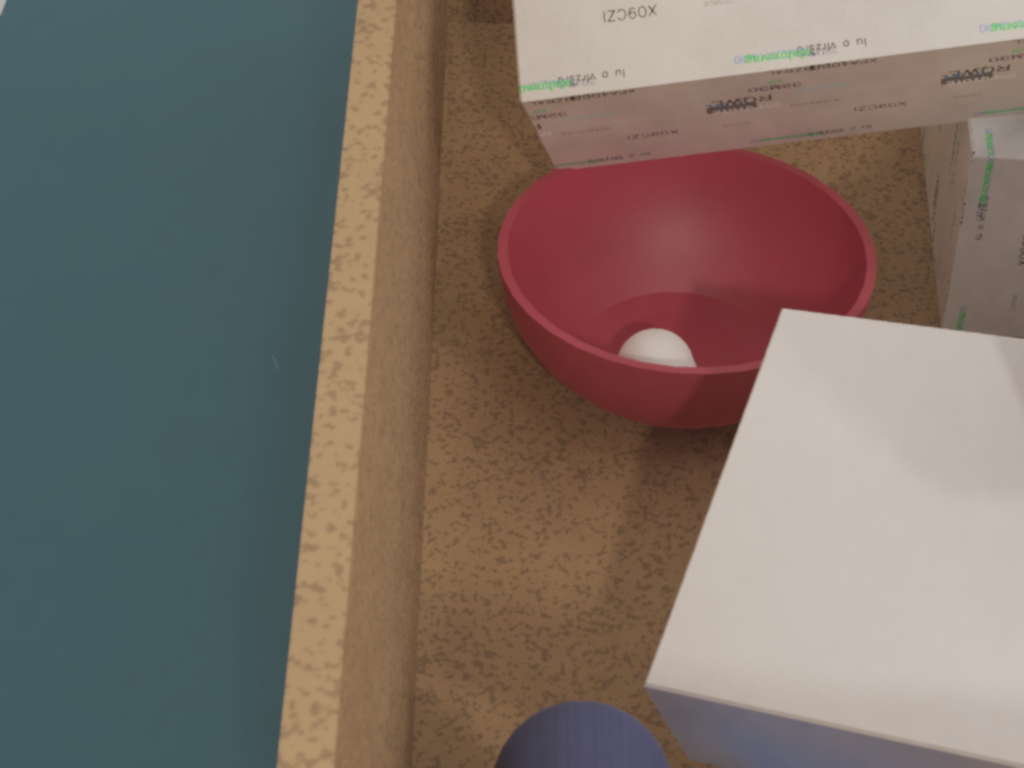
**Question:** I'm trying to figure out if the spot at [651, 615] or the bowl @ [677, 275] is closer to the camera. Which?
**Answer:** the spot at [651, 615]

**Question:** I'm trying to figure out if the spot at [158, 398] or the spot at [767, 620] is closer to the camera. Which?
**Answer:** the spot at [767, 620]

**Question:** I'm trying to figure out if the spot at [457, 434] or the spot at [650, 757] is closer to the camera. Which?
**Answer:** the spot at [650, 757]

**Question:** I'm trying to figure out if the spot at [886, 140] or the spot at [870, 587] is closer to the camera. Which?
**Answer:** the spot at [870, 587]

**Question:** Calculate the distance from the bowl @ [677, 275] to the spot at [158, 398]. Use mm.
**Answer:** ~177 mm

